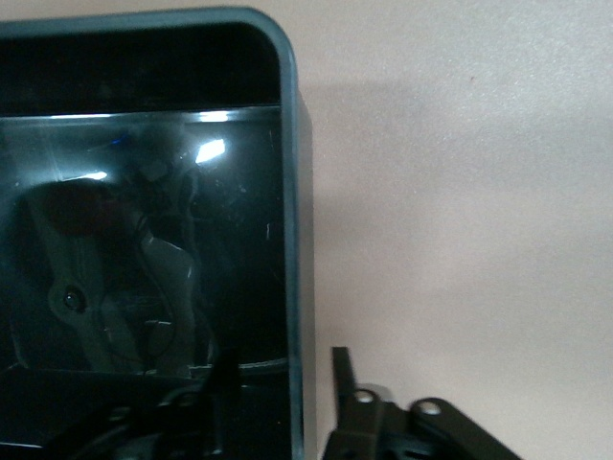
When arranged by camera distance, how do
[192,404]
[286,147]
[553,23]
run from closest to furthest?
[286,147] < [192,404] < [553,23]

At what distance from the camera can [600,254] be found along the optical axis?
18.5 centimetres

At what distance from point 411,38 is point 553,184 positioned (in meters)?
0.10

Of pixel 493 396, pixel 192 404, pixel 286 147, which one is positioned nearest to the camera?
pixel 286 147

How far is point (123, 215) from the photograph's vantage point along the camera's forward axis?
0.22m

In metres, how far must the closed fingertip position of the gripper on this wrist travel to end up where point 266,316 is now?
0.06

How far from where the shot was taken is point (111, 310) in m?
0.23

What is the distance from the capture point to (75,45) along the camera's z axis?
0.331 feet

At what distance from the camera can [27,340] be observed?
0.25 meters

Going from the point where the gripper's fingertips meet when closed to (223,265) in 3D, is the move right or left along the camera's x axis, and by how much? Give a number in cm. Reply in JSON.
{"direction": "left", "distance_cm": 3.9}

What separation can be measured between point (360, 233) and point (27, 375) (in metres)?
0.24

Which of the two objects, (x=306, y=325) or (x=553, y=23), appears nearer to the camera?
(x=306, y=325)

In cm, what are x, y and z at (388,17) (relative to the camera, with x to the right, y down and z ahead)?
(3.8, -10.3, 17.7)

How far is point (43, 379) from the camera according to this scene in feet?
0.80

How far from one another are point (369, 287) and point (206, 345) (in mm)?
107

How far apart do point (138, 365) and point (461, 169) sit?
0.23 metres

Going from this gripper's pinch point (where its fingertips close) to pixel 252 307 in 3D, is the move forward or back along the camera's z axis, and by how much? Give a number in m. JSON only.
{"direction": "forward", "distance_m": 0.055}

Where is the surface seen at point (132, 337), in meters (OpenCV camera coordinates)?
(-0.113, 0.068, 0.236)

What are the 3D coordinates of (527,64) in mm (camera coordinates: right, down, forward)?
(102, -78, 172)

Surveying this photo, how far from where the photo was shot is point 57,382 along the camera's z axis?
0.24m

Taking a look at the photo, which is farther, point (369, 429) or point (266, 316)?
point (266, 316)

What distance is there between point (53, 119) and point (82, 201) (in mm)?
49

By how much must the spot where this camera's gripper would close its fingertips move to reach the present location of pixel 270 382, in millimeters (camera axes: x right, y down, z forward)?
(-12, 31, 59)

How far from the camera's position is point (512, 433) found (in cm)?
21.2

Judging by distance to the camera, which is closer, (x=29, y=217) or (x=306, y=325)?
(x=306, y=325)

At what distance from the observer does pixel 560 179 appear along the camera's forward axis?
0.18 m

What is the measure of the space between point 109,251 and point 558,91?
25.6 centimetres
